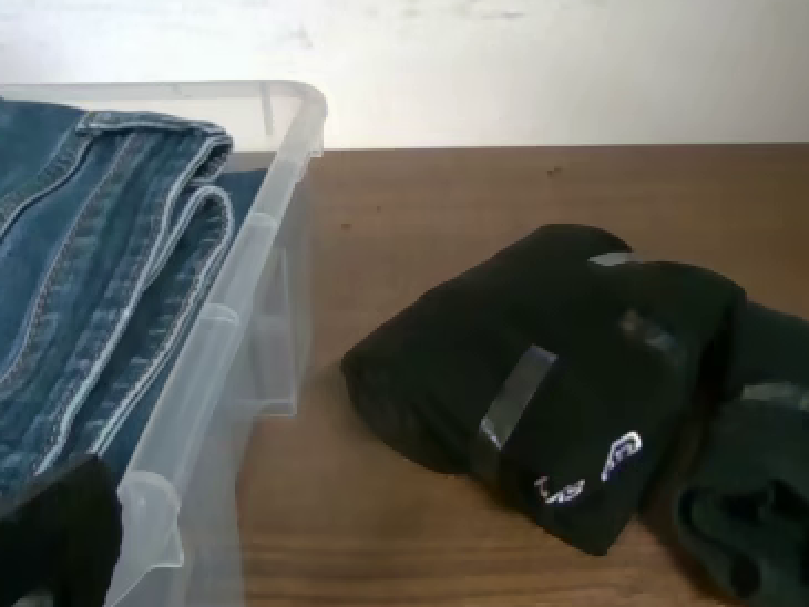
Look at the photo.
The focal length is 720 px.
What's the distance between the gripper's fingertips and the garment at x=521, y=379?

20.5 centimetres from the fingertips.

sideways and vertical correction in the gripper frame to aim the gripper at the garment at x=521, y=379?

You'd move 2.5 centimetres to the right and 10.8 centimetres down.

